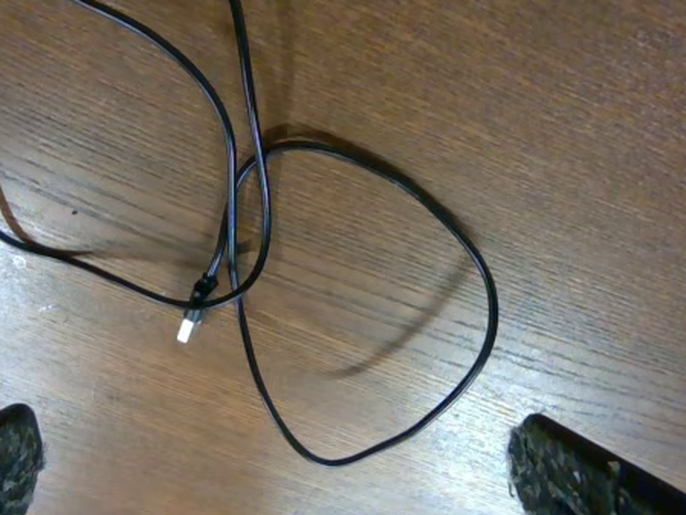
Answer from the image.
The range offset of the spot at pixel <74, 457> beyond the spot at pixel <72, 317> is 4.3 cm.
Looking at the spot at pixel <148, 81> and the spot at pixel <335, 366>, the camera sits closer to the spot at pixel <148, 81>.
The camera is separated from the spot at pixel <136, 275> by 21.0 cm.
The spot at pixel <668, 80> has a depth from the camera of 17.4 cm.
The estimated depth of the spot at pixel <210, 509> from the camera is 27.8 cm.
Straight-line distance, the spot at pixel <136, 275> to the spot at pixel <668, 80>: 21.1 cm.
